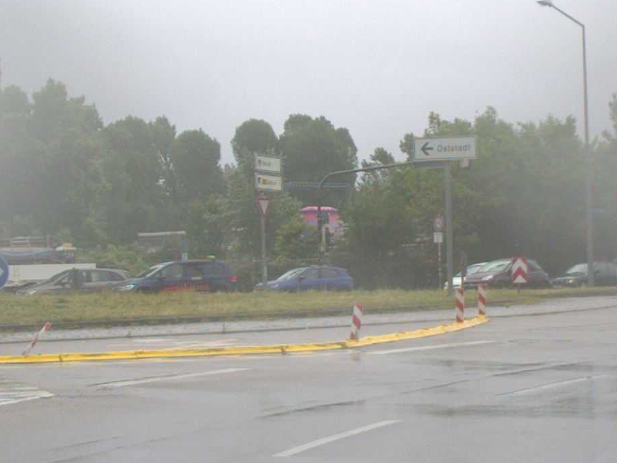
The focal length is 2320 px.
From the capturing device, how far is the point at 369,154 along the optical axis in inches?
1794

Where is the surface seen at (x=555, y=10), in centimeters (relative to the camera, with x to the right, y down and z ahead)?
(480, -426, 4509)

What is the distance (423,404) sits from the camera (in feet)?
149

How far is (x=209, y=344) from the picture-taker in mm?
30588

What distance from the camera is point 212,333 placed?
3336 centimetres

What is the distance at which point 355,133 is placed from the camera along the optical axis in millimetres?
45078

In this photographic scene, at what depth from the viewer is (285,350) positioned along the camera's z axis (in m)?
28.7

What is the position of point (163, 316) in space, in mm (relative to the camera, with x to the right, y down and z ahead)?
(-2221, 1285, 35404)

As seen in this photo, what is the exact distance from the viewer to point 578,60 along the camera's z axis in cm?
4549

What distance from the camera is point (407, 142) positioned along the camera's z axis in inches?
1786

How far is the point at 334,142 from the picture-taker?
1796 inches

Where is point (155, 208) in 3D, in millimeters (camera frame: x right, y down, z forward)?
(-2313, -337, 35040)
